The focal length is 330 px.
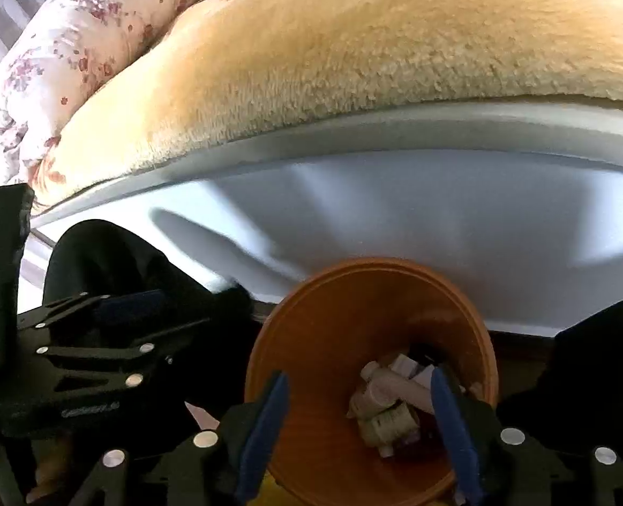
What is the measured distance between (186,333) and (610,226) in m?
0.275

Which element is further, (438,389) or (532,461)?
(438,389)

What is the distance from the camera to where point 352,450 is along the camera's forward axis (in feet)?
1.307

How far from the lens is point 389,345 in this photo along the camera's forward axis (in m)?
0.482

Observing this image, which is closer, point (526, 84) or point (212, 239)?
point (526, 84)

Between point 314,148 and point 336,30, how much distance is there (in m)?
0.074

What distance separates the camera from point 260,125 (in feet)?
0.526

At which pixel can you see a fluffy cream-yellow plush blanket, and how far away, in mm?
(384, 30), 101 mm

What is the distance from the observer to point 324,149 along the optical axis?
174 millimetres

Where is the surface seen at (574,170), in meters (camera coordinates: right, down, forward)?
(0.140, -0.052, 0.134)

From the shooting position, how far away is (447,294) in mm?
276

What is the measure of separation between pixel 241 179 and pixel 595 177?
24.8 cm

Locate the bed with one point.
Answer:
(465, 223)

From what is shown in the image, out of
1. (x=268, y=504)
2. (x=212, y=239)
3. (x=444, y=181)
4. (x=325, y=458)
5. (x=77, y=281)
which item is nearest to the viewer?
(x=444, y=181)

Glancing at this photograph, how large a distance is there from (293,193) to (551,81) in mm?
200

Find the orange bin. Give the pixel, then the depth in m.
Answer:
(315, 352), 0.405 m

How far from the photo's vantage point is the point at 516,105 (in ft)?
0.347

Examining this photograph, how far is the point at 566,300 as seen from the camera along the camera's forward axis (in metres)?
0.262

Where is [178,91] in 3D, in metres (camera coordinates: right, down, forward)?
(-0.079, -0.094, 0.163)

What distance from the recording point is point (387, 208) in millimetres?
239
